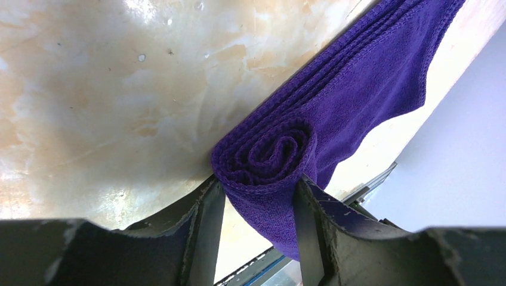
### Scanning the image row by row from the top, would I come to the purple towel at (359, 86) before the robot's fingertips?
Yes.

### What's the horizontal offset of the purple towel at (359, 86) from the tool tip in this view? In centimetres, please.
Right: 6.8 cm.

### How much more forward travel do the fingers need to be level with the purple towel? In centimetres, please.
5.8 cm.

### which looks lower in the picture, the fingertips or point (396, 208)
Point (396, 208).

